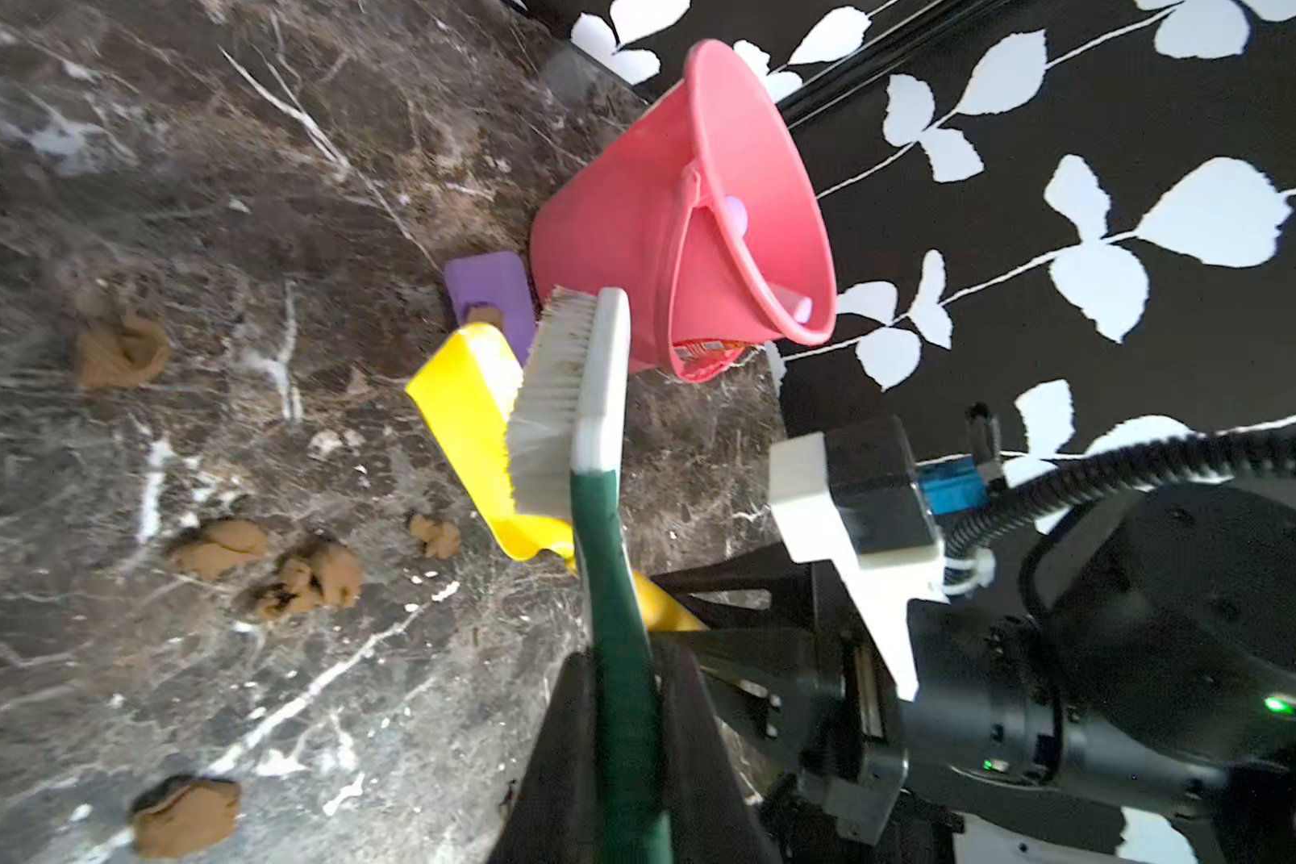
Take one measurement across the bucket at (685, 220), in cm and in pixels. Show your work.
Physical size ≈ 18.9 cm
Edges: (608, 147), (817, 344)
Size in the image = sqrt((817 - 608)^2 + (344 - 147)^2) = 287 px
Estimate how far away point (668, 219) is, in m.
0.322
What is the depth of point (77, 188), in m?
0.229
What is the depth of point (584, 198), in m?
0.388
